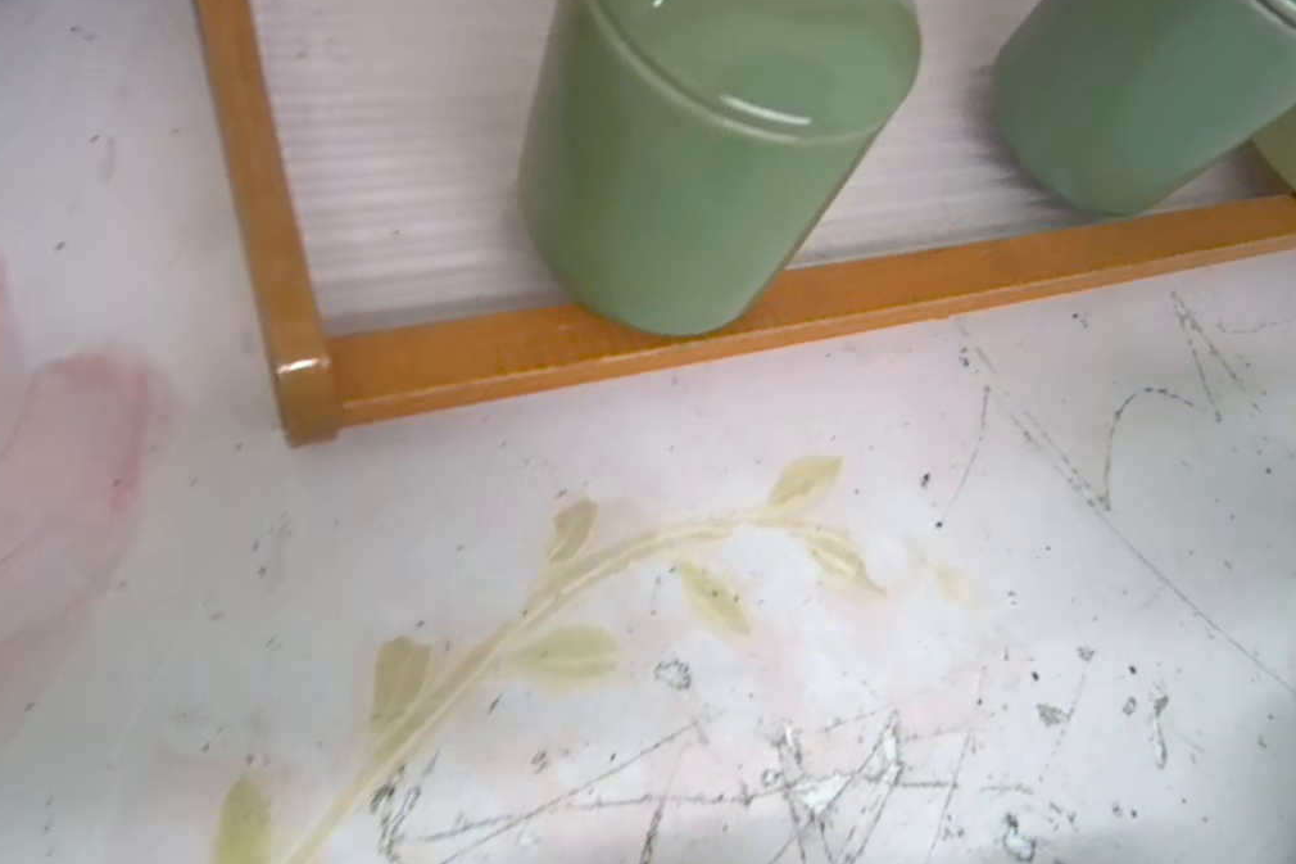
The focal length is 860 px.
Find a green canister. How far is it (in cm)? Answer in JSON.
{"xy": [738, 45], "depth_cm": 16.1}
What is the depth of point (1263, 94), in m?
0.254
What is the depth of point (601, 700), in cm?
22.1
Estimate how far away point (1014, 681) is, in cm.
26.2
